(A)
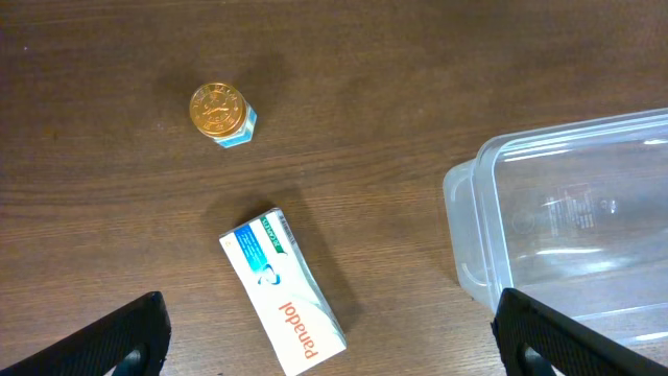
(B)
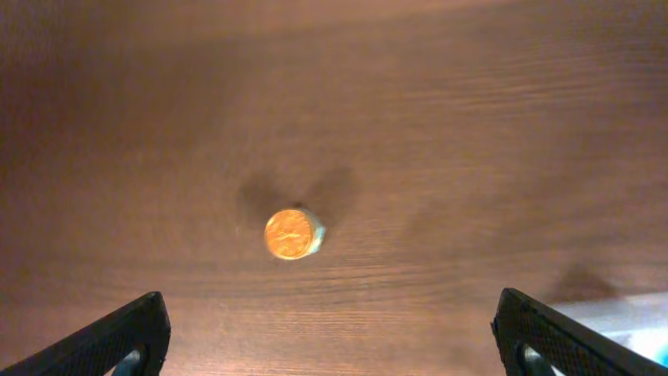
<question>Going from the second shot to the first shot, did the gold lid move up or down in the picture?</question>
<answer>up</answer>
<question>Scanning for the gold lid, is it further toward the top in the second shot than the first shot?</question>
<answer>no</answer>
